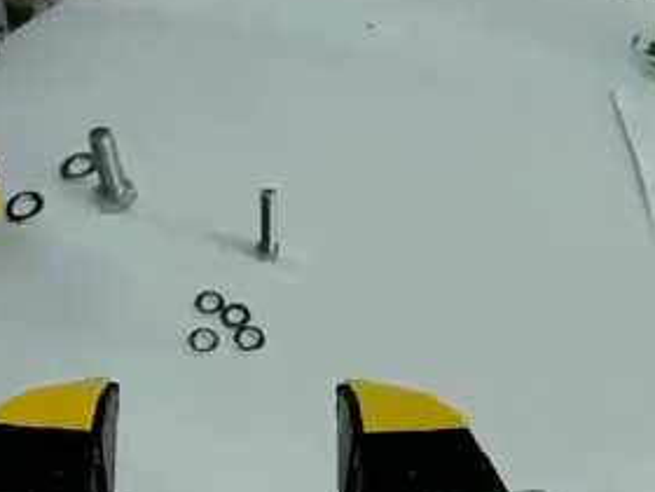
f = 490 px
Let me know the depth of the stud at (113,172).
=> about 34.4 centimetres
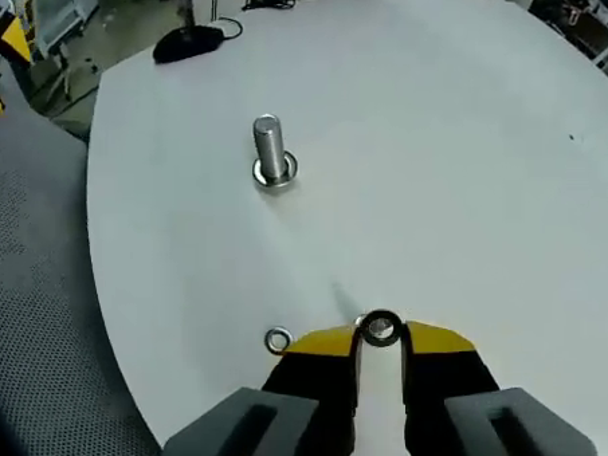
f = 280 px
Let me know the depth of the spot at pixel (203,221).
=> about 22.5 centimetres
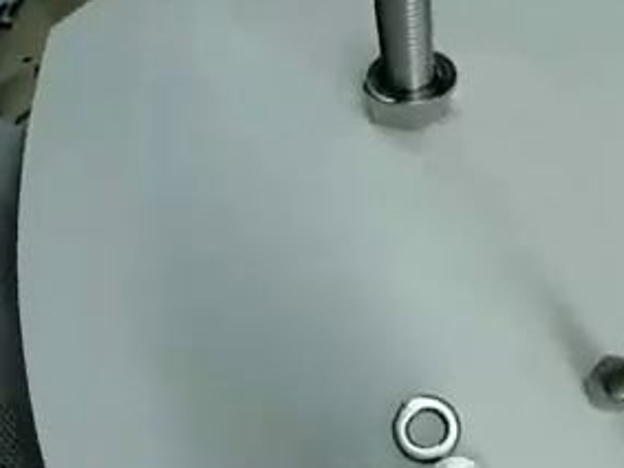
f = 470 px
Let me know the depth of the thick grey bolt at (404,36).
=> about 15.3 centimetres
